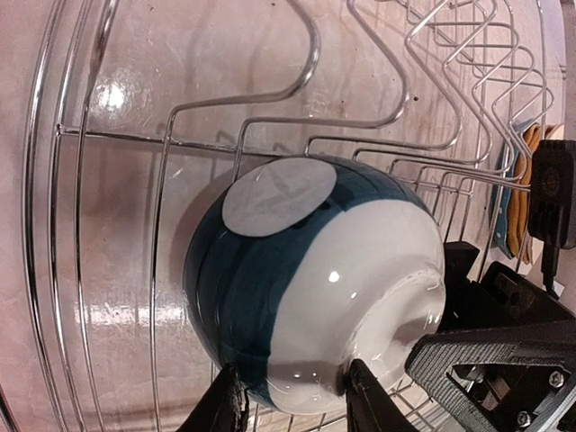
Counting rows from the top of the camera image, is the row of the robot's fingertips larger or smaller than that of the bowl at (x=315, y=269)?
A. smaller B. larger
B.
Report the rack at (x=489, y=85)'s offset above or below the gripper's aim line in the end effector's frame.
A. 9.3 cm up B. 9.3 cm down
A.
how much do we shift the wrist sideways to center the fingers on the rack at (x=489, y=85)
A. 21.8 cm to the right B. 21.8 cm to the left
A.
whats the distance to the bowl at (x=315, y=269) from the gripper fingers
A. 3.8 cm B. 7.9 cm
A.
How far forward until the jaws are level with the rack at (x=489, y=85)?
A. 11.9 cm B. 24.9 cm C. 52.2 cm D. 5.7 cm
B.
